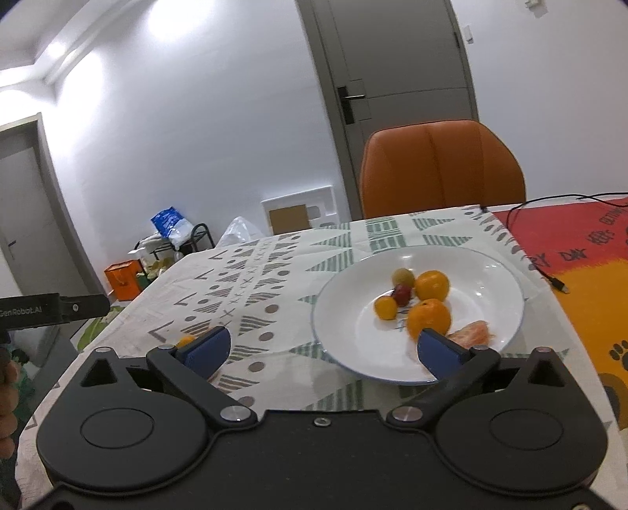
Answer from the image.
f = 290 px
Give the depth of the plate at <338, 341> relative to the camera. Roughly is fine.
256 mm

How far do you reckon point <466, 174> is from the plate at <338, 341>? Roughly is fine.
680 mm

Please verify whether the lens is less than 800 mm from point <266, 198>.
No

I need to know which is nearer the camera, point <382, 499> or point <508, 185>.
Point <382, 499>

